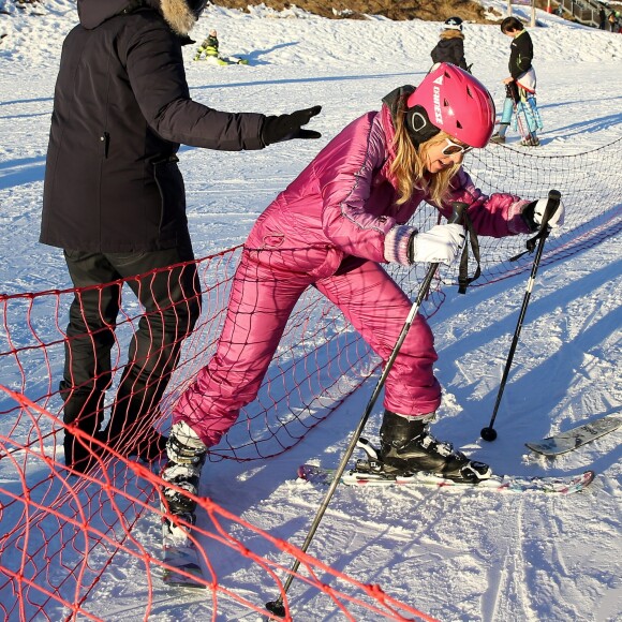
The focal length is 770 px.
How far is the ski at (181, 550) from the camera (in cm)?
266.0
